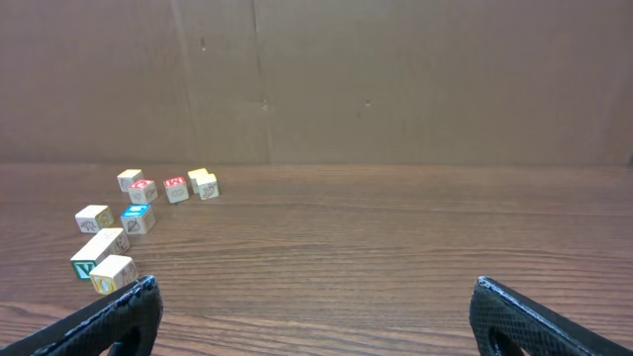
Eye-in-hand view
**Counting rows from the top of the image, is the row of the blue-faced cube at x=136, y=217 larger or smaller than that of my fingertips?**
Smaller.

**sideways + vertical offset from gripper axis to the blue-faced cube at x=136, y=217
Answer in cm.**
24.1 centimeters left, then 15.7 centimeters down.

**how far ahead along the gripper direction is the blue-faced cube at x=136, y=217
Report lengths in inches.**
11.6 inches.

